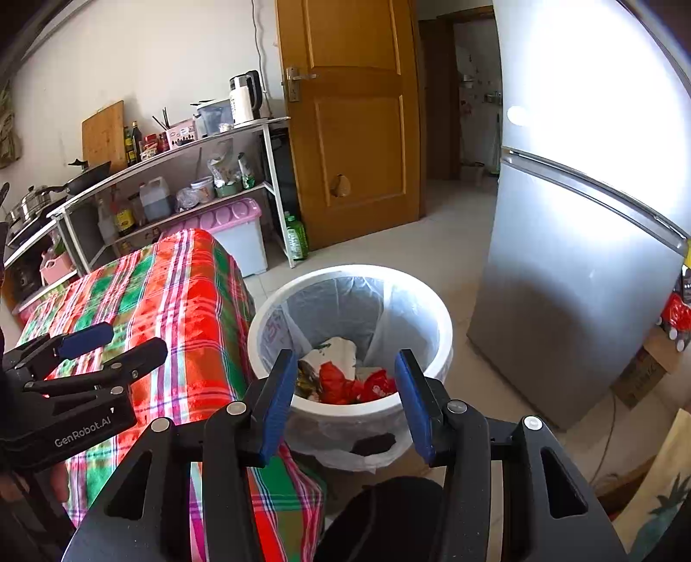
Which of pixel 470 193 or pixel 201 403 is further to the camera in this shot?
pixel 470 193

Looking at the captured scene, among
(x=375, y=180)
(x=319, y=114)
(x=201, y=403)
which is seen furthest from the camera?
(x=375, y=180)

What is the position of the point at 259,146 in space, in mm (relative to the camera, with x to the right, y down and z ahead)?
(-468, -807, 1281)

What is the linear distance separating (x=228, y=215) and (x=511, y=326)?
1.21 meters

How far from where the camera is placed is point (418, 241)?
4.749 feet

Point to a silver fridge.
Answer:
[583,280]

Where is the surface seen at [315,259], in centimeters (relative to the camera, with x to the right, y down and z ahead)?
(-14.2, -16.3, 136.0)

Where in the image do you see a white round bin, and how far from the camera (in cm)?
[346,270], 39.8 cm

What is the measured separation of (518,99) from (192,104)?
127.2 cm

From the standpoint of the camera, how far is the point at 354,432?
0.23 m

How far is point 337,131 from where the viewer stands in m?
1.13

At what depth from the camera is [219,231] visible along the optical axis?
1058mm

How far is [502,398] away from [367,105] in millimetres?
1388

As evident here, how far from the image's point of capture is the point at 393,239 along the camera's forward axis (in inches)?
57.82

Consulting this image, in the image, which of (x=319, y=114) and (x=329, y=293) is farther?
(x=319, y=114)

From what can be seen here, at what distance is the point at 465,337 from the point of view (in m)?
0.85

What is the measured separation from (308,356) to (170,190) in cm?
132.7

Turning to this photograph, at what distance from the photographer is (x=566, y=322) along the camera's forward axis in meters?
0.43

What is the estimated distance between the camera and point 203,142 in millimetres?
849
